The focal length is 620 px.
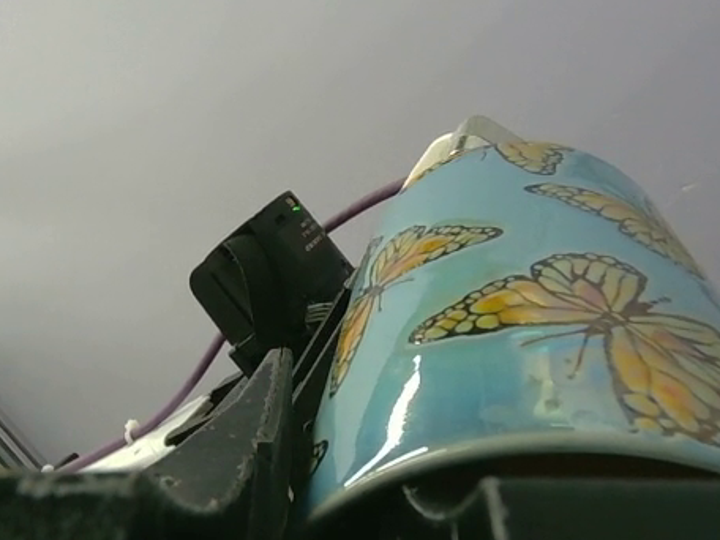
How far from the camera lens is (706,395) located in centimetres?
7.9

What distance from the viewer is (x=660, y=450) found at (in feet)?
0.23

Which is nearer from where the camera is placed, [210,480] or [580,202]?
[210,480]

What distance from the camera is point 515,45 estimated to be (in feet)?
2.12

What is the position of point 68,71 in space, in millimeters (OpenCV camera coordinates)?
(-332, -226, 690)

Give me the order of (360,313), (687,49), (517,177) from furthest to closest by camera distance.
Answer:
(687,49)
(517,177)
(360,313)

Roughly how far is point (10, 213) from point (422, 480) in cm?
79.3

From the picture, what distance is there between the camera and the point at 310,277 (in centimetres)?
29.4

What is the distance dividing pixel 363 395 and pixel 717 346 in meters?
0.05

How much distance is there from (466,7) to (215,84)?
27.9 cm

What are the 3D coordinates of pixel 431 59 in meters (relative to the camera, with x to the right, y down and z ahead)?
(0.075, -0.221, 0.656)

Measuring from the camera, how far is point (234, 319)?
0.29 metres

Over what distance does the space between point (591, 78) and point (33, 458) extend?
808 mm

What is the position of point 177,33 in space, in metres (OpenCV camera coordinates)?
(-0.200, -0.259, 0.672)

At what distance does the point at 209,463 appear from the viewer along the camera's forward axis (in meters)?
0.08

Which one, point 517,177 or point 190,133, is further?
point 190,133

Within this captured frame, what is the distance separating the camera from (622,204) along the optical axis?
127 mm

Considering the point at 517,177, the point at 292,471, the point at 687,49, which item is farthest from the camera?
the point at 687,49

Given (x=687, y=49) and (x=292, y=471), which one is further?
(x=687, y=49)

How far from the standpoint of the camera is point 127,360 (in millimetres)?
756

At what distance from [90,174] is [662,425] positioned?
0.74m

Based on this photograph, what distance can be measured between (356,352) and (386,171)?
1.936ft

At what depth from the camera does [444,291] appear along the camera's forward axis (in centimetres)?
10.4
